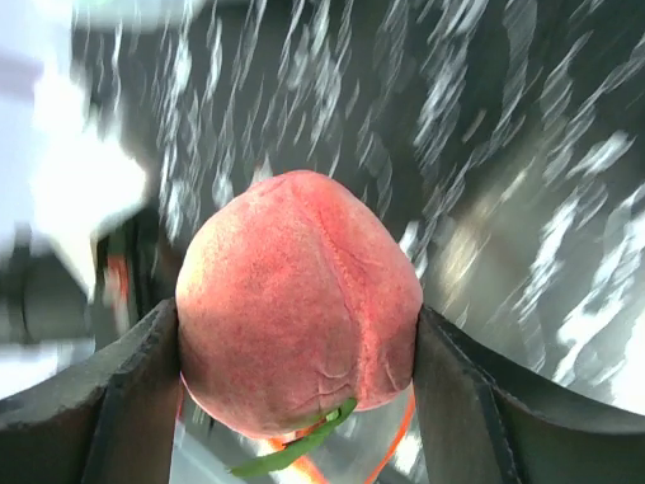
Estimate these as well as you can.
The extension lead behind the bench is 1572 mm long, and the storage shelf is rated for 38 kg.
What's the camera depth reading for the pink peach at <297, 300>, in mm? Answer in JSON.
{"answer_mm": 117}

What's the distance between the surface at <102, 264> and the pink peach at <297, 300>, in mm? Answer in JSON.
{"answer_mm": 148}

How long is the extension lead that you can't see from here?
1572 mm

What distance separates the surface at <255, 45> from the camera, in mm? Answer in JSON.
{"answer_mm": 452}

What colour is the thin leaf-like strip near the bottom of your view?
The leaf-like strip is green.

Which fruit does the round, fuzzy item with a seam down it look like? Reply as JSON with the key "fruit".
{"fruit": "peach"}

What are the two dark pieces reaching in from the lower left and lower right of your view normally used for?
Gripping and holding objects

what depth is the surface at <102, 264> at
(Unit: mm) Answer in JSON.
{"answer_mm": 228}

